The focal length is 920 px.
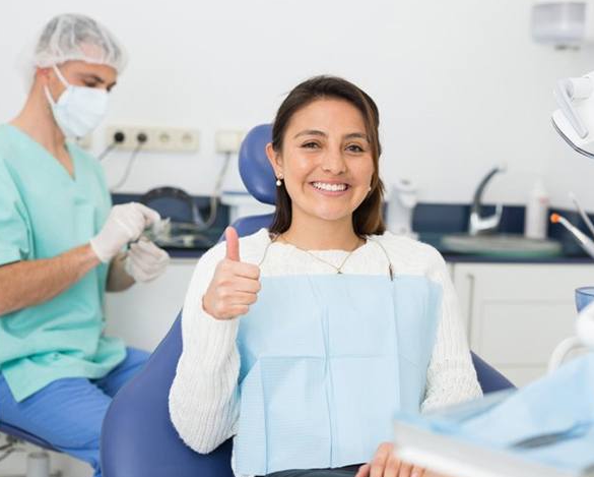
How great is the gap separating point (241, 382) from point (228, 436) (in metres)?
0.10

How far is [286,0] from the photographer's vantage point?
297cm

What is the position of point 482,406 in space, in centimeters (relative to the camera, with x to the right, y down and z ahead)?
(18, 16, 87)

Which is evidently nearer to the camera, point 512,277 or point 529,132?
point 512,277

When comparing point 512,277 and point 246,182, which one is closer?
point 246,182

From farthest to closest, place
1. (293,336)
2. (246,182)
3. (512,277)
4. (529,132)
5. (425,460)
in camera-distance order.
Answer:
(529,132)
(512,277)
(246,182)
(293,336)
(425,460)

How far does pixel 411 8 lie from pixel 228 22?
0.63m

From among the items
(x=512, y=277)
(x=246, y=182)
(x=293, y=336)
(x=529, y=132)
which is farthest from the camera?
(x=529, y=132)

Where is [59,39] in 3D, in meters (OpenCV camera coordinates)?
(-0.56, -0.47, 2.20)

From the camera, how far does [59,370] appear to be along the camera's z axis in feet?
6.79

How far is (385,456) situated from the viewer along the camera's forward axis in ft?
4.75

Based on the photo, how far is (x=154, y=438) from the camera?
1.57m

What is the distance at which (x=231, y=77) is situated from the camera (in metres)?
2.94

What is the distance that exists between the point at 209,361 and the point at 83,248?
2.54 ft

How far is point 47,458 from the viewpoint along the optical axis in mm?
2248

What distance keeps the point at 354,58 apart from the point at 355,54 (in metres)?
0.01

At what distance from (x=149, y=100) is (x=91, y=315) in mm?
886

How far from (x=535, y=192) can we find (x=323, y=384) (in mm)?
1773

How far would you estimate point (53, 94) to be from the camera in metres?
2.21

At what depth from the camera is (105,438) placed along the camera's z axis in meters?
1.58

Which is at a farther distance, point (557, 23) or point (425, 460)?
point (557, 23)

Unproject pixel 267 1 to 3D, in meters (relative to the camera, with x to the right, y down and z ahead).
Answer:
(-0.09, -0.75, 2.95)

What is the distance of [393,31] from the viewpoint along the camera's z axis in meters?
3.07
